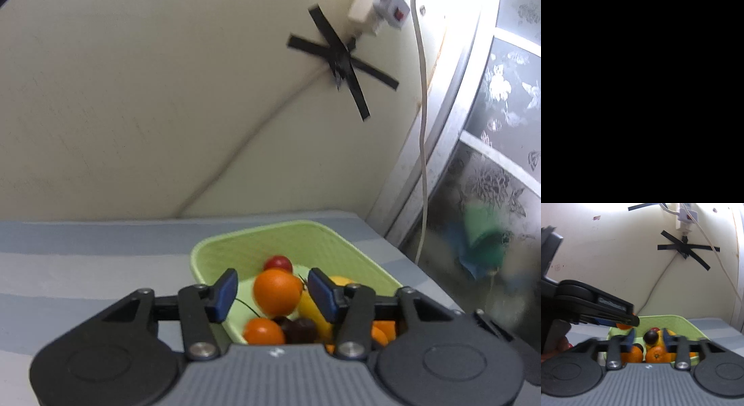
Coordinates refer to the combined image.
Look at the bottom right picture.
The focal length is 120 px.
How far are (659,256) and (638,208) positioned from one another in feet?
0.654

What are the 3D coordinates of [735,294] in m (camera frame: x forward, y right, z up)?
(0.371, 0.383, 0.039)

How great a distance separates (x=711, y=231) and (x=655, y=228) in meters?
0.212

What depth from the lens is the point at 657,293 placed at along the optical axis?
39.4 cm

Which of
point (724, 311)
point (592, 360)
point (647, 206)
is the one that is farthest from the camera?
point (724, 311)

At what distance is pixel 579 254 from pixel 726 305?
62.1 cm

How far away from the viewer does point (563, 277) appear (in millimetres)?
401

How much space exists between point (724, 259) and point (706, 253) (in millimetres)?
81

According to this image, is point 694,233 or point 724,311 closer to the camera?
point 694,233

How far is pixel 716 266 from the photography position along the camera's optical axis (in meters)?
0.348

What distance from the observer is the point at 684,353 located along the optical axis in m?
0.068

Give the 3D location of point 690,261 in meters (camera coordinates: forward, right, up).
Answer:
(0.353, 0.161, 0.145)

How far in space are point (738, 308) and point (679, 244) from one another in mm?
349

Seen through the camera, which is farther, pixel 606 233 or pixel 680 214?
pixel 606 233

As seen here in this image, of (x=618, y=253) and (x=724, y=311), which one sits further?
(x=724, y=311)

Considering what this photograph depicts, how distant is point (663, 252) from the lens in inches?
13.87

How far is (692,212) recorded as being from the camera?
244mm

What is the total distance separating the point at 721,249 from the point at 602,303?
1.452 feet

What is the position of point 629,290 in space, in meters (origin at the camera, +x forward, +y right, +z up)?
(0.398, -0.043, 0.050)

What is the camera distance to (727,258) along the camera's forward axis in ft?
1.089

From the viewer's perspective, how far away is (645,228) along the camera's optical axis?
33.2 cm

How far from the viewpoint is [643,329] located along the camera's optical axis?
29.5cm

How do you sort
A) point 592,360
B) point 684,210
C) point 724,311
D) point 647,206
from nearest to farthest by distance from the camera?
point 592,360, point 684,210, point 647,206, point 724,311
